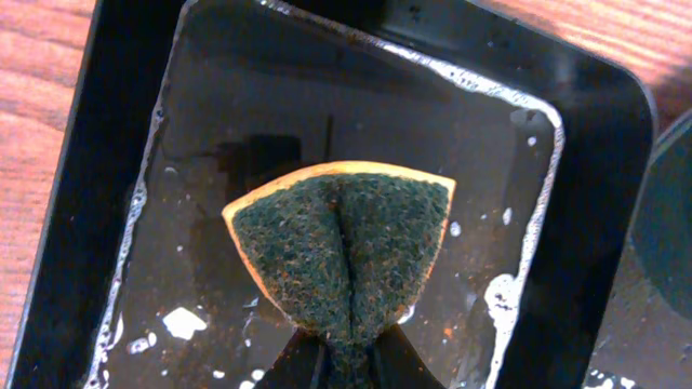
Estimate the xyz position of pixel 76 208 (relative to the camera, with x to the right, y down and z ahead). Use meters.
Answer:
(-0.078, 0.004, 0.100)

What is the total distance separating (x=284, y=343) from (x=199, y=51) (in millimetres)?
118

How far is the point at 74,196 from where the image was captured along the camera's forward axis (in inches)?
3.82

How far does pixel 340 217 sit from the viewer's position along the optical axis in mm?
81

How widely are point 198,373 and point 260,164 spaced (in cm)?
8.6

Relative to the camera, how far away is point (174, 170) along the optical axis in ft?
0.42

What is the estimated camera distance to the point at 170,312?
0.436 ft

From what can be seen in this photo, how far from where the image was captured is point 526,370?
0.533ft

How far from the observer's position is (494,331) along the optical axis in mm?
169

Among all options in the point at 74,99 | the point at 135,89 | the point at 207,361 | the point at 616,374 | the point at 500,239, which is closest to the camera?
the point at 74,99

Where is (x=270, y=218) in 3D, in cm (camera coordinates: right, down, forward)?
(-1.8, 0.5, 8.0)

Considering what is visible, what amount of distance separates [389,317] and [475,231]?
0.10 m

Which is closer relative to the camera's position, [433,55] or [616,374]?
[433,55]

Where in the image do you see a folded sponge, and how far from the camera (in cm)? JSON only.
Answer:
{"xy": [345, 254], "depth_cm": 7.9}

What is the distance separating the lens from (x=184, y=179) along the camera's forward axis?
0.13 meters

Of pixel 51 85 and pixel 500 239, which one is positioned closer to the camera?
pixel 51 85

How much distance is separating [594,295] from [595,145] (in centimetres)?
6.3

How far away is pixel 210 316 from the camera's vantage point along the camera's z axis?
0.448 ft
